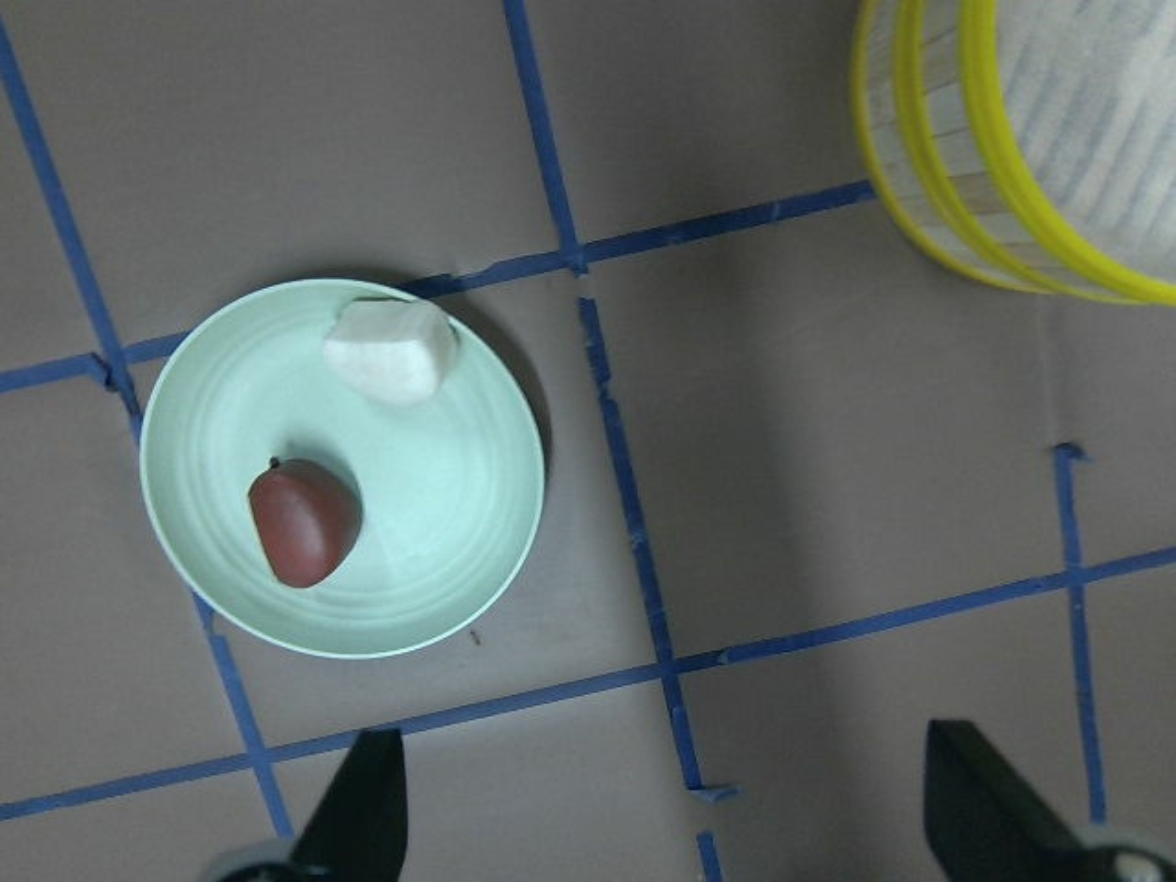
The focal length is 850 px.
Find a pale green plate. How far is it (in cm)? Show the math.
Pixel: (443, 469)
Edge pixels: (164, 371), (519, 568)
Span in the image = √((519 - 164)² + (568 - 371)²) = 406 px
Physical span ≈ 19.9 cm
Distance from the camera = focal length × physical span / span in the image = 850 × 19.9 / 406 = 41.7 cm
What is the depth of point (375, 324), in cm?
39.6
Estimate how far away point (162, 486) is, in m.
0.43
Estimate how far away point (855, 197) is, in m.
0.44
